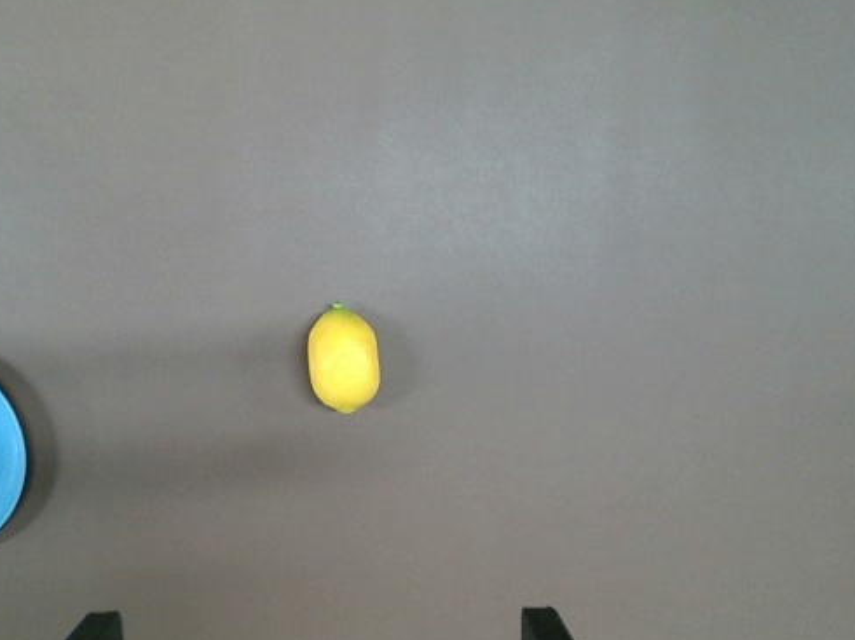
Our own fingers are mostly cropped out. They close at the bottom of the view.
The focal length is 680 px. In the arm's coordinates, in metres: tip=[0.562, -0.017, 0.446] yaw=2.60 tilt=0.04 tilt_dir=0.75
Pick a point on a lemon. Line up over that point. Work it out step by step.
Lemon: at (342, 356)
Where the gripper would land: (355, 372)
Offset right in the image ≈ -0.010 m
Offset up in the image ≈ 0.014 m
Image right, in the arm's axes = (cos(yaw), sin(yaw)) = (cos(2.60), sin(2.60)) = (-0.857, 0.516)
Image up, in the arm's axes = (-sin(yaw), cos(yaw)) = (-0.516, -0.857)
Move = offset right · image right + offset up · image up = -0.010 · (-0.857, 0.516) + 0.014 · (-0.516, -0.857) = (0.001, -0.017) m
Target = tip + move = (0.562, -0.017) + (0.001, -0.017) = (0.563, -0.034) m
Length of the move = √(0.001² + (-0.017)²) = 0.017 m
Already lined up (within 0.02 m)? 0.017 < 0.02, so yes
